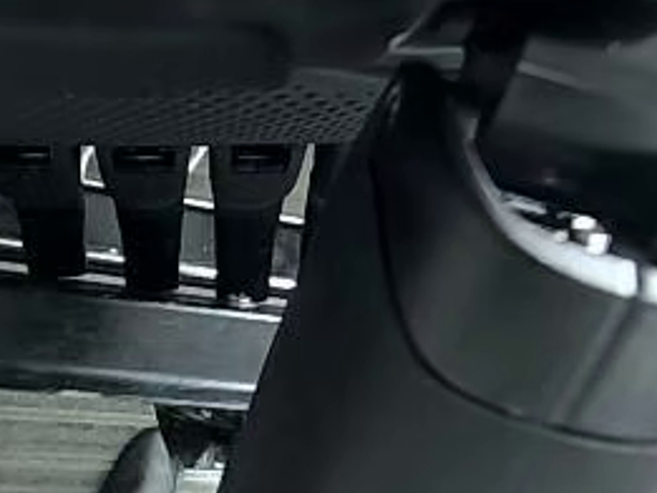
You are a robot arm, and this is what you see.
(1) Along the viewing direction, how far away is the point at <152, 167>, in m?
Solution: 0.142 m
(2) Quick check: how far is the point at <371, 174> from the point at <532, 421>, in m?
Solution: 0.025 m
(3) Give the depth of the point at <474, 46> relative to the camera. Give it in m.
Solution: 0.064 m
(4) What's the depth to the point at <640, 18>, in m?
Solution: 0.060 m
(5) How far from the camera would you say the point at <383, 114> is, in m?
Solution: 0.069 m
(6) Looking at this photo, what's the depth of the point at <590, 454>, in m?
Solution: 0.068 m
(7) What distance separates the point at <532, 421> from the camera, in m?
Solution: 0.067 m
